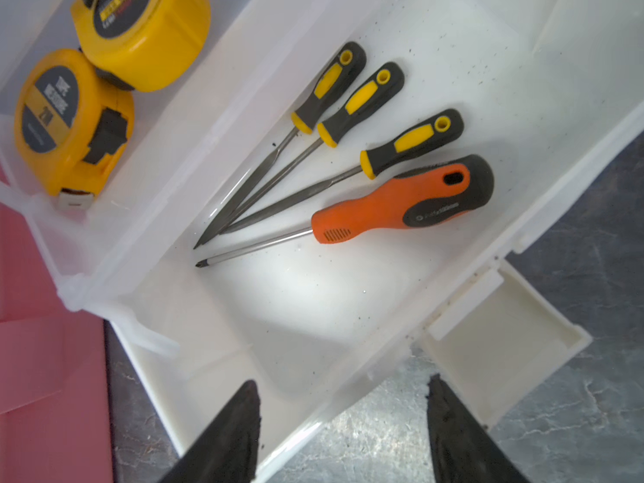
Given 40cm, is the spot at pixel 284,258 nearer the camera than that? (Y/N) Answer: Y
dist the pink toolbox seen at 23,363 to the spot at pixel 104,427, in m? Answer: 0.081m
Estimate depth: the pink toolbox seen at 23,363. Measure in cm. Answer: 19.3cm
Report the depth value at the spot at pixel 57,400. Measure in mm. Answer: 213mm
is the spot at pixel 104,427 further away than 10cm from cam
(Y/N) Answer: Y
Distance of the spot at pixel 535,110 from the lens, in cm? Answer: 15.6cm
